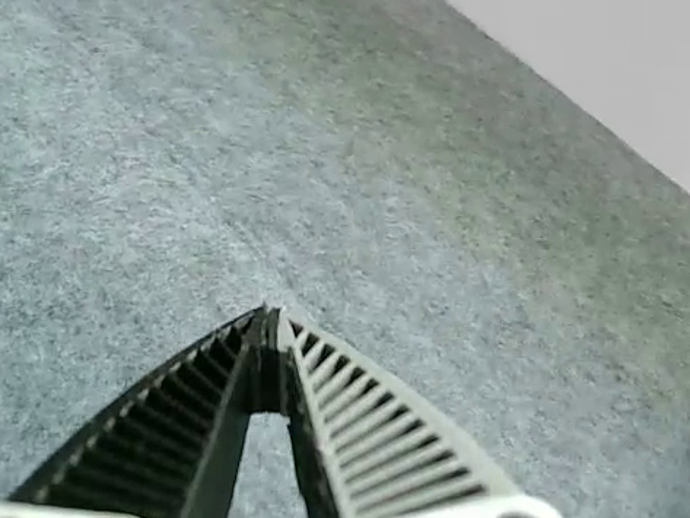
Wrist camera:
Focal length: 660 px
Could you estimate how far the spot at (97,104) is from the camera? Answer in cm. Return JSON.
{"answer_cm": 26.8}
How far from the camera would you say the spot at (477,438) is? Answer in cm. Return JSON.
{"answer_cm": 23.5}
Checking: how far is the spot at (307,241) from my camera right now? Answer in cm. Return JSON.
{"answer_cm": 26.4}
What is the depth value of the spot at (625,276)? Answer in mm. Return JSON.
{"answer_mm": 333}
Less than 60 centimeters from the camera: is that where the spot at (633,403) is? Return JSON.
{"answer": true}
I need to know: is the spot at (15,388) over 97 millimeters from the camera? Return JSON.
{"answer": true}
